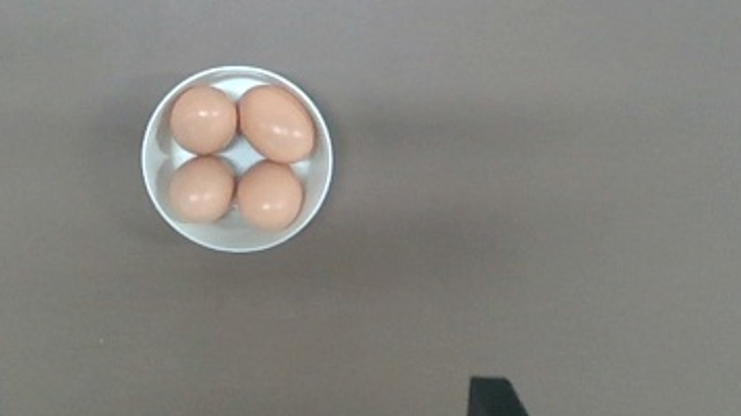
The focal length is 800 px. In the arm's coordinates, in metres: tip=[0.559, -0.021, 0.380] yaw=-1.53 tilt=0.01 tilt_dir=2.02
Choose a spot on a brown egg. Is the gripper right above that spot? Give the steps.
Brown egg: at (276, 123)
Going straight down, the gripper lands at: (275, 135)
Error right in the picture ≈ 0.000 m
Error up in the picture ≈ 0.008 m
Picture right, in the arm's axes = (cos(yaw), sin(yaw)) = (cos(-1.53), sin(-1.53)) = (0.041, -0.999)
Picture up, in the arm's axes = (-sin(yaw), cos(yaw)) = (0.999, 0.041)
Move = error right × picture right + error up × picture up = 0.000 × (0.041, -0.999) + 0.008 × (0.999, 0.041) = (0.008, 0.000) m
Target = tip + move = (0.559, -0.021) + (0.008, 0.000) = (0.567, -0.021) m
Length of the move = √(0.008² + 0.000²) = 0.008 m
Lined up (within 0.02 m)? 0.008 < 0.02, so yes
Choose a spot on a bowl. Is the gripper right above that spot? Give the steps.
Bowl: at (230, 234)
Going straight down, the gripper lands at: (275, 135)
Error right in the picture ≈ -0.030 m
Error up in the picture ≈ -0.065 m
Picture right, in the arm's axes = (cos(yaw), sin(yaw)) = (cos(-1.53), sin(-1.53)) = (0.041, -0.999)
Picture up, in the arm's axes = (-sin(yaw), cos(yaw)) = (0.999, 0.041)
Move = error right × picture right + error up × picture up = -0.030 × (0.041, -0.999) + (-0.065) × (0.999, 0.041) = (-0.066, 0.027) m
Target = tip + move = (0.559, -0.021) + (-0.066, 0.027) = (0.493, 0.006) m
Length of the move = √((-0.066)² + 0.027²) = 0.071 m
Lined up (within 0.02 m)? 0.071 ≥ 0.02, so no
